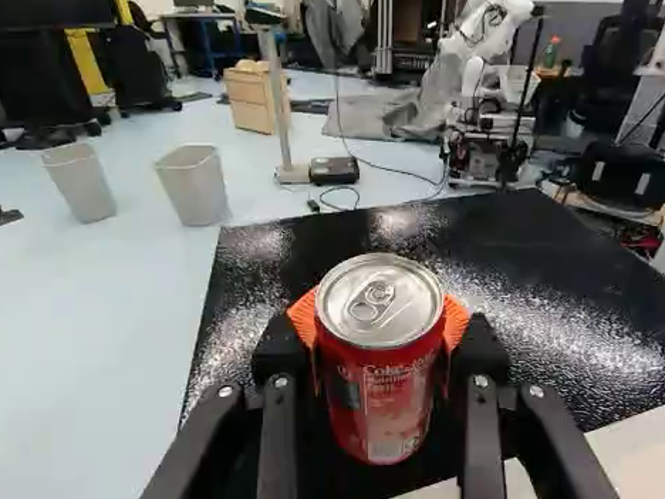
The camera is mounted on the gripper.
### Range to the spot at (399, 452) (centimeters)?
18

### Report the depth value at the spot at (506, 391). Answer in centimeters.
12

### Camera distance of the spot at (544, 297) (centimeters)?
31

### Compare the depth of the spot at (168, 182) and the spot at (161, 34); which is closer to the camera?
spot at (168, 182)

### Guess how far the spot at (253, 73) is from the lens. Answer in centimeters.
317

### How far are the spot at (399, 452) and the spot at (253, 73) from each other (centimeters)?
352

### Roughly how far is the spot at (544, 297) from the spot at (274, 309) in the actual scene (centimeters)?
26

